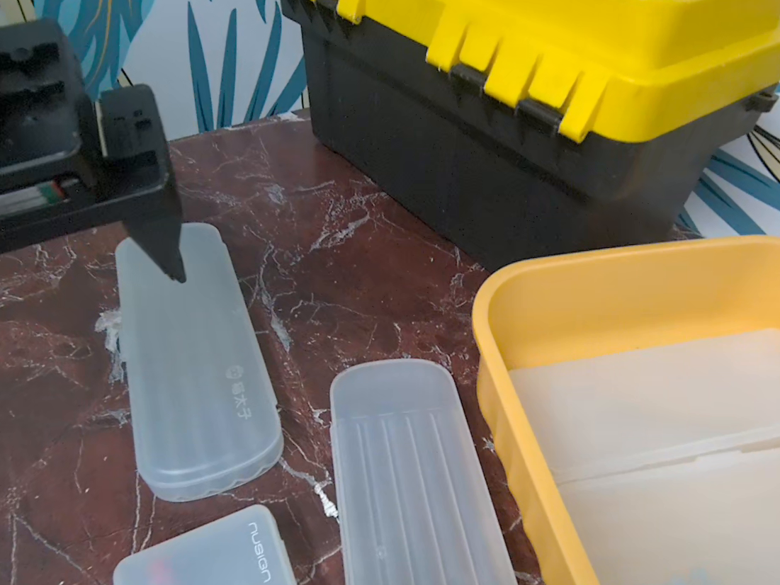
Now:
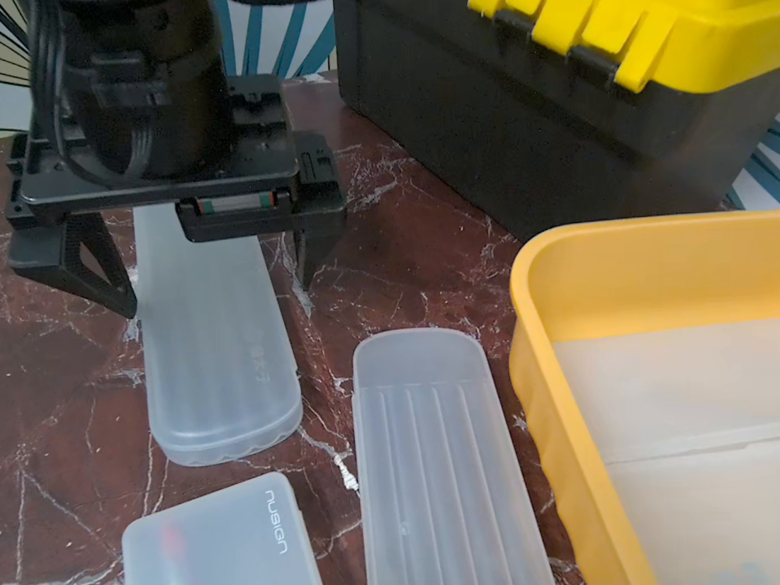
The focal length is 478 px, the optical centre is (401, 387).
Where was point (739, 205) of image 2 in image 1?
[691, 225]
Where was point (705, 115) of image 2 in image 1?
[642, 159]
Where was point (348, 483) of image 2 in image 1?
[328, 510]
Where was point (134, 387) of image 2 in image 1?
[121, 427]
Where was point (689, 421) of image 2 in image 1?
[643, 437]
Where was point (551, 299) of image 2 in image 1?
[511, 329]
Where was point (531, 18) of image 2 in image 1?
[483, 73]
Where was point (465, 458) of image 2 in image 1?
[436, 482]
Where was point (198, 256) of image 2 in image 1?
[180, 296]
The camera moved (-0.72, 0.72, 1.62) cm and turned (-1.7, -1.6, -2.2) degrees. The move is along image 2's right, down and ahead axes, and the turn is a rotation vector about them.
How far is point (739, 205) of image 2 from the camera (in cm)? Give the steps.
In image 1: (691, 225)
Lens distortion: small, but non-square pixels can throw off triangulation
Depth ≈ 43.9 cm
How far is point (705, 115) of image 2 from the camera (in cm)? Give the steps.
In image 1: (642, 159)
Lens distortion: small, but non-square pixels can throw off triangulation
Depth ≈ 22.4 cm
